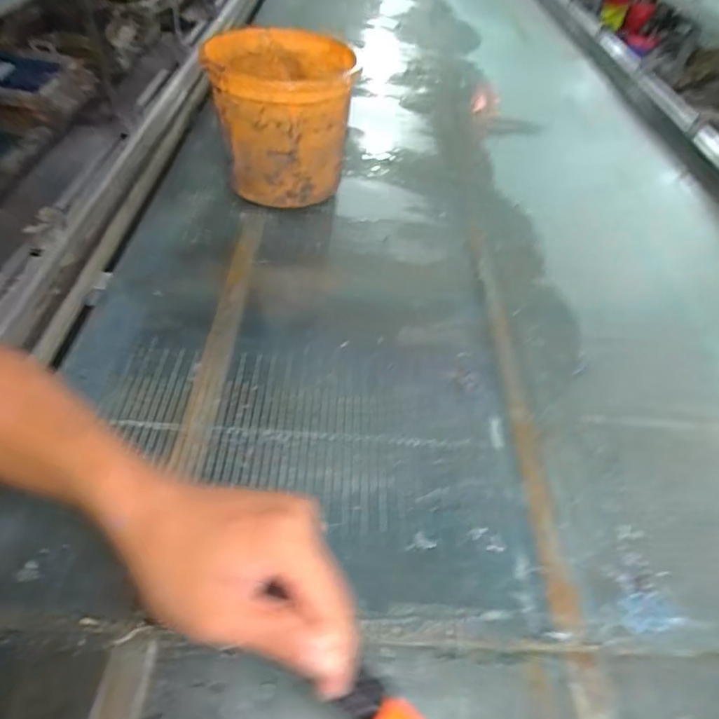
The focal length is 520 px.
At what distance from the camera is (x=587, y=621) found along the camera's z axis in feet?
1.626

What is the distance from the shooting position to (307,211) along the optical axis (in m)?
0.953

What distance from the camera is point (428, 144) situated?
1177mm

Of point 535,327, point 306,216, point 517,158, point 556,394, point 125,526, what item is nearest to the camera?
point 125,526

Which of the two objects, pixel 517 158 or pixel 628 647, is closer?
pixel 628 647

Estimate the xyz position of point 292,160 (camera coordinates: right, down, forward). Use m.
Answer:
(-0.113, -0.336, 0.876)

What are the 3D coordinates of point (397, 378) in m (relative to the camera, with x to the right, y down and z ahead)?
(0.050, 0.024, 0.686)

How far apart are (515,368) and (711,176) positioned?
865 mm

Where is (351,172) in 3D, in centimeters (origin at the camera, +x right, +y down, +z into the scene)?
(-1.7, -40.1, 111.5)

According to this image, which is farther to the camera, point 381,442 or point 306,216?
point 306,216

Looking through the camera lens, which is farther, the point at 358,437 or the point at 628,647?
the point at 358,437

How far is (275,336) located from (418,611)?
0.401m

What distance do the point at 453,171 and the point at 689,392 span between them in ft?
2.015

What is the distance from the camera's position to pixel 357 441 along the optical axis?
2.016 ft

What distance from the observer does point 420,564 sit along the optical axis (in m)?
0.521

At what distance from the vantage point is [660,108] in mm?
1430

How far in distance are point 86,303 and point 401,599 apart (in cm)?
66.8

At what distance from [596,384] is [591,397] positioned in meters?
0.026

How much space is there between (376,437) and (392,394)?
7.1cm

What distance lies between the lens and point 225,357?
69.0cm

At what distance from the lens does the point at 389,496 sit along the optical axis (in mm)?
559

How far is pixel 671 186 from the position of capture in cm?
112.7

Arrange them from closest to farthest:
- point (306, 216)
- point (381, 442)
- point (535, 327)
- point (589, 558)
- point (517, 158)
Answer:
point (589, 558) → point (381, 442) → point (535, 327) → point (306, 216) → point (517, 158)
